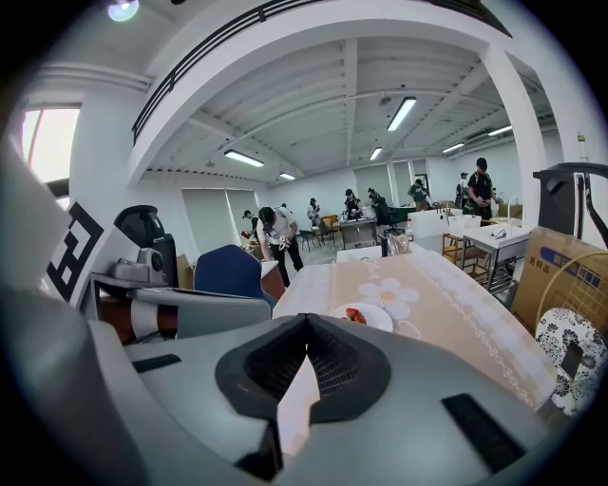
> Is the point at (286,137) nearer to the camera than the plate near (375,318), or the other way round?
The plate near (375,318).
> Quick sanity check: the point at (223,249) more than 50 centimeters out from the camera? Write 1 for yes and 0 for no.
1
> What's the distance from my viewpoint to the point at (203,309), in centimetres?
Approx. 7 centimeters.
> The plate near (375,318) to the point at (203,309), how far, in centimetres?
Approx. 35 centimeters.
> what is distance of the point at (186,159) to the camera
Report lengths in centimetres.
Approx. 226 centimeters.
> Kindly provide the distance between the point at (286,137) and the point at (383,219). Report lengths in centimetres.
Approx. 349 centimeters.
